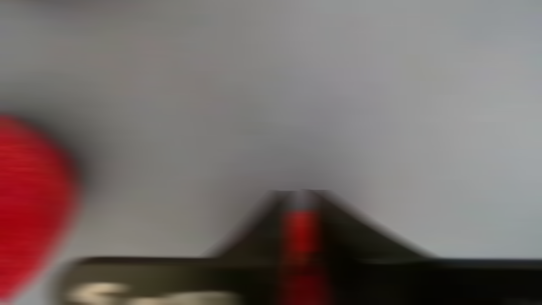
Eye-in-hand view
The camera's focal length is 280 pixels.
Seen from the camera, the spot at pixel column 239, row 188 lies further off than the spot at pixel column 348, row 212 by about 0.06 metres.
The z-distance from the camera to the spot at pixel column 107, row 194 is 0.14 metres.
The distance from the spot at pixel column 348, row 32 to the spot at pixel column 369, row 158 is 0.06 metres.
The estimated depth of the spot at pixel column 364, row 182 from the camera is 0.15 metres.
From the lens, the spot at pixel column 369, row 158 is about 0.14 metres away.
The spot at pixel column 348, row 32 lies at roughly 0.12 metres from the camera.
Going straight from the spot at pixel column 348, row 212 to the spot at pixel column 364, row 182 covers 0.07 metres.
